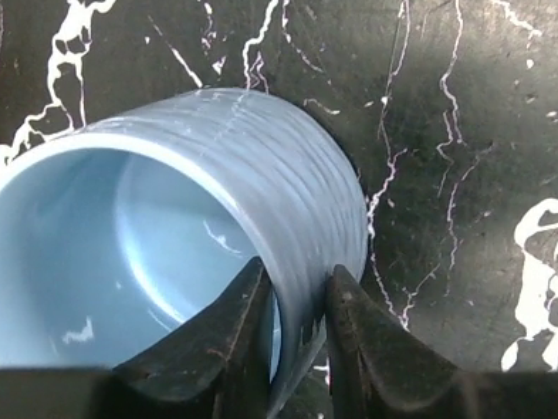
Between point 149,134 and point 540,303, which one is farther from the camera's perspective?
point 540,303

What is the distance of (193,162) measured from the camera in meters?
0.122

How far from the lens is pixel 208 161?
0.125m

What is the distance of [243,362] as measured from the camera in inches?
3.31

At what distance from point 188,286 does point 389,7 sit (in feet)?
0.384

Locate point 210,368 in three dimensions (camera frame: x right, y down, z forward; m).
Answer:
(-0.010, 0.023, 0.080)

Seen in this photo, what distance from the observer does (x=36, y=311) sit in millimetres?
166

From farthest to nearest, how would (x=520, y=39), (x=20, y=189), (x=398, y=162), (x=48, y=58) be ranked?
(x=48, y=58) → (x=398, y=162) → (x=520, y=39) → (x=20, y=189)

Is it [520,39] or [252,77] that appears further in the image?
[252,77]

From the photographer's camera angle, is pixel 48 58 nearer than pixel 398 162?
No

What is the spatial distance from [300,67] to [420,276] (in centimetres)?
8.7

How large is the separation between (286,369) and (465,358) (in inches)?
3.97

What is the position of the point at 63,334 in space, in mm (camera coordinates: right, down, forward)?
(-65, 38, 171)

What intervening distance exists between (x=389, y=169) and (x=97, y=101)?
11.6 centimetres

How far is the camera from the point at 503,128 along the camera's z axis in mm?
181

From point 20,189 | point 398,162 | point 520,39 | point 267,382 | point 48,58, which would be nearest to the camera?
point 267,382

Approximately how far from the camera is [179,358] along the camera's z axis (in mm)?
84

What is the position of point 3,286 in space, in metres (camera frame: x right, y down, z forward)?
(-0.076, 0.021, 0.157)

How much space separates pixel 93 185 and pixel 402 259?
10.9 cm

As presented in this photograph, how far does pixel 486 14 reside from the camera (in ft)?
0.570

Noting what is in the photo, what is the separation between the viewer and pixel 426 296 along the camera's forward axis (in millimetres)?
202

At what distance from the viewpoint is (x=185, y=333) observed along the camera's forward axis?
0.319ft

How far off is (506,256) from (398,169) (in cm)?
4.8
